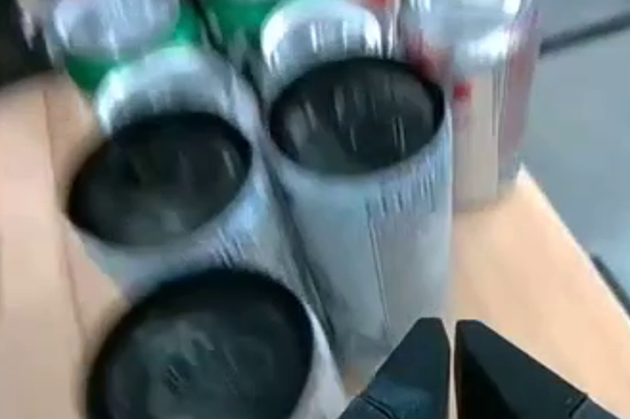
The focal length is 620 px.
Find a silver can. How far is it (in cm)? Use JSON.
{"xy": [360, 132], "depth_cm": 17.9}
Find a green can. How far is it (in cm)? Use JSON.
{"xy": [123, 18], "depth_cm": 26.7}
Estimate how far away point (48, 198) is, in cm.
55.9
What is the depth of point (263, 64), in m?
0.252
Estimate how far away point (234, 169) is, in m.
0.174
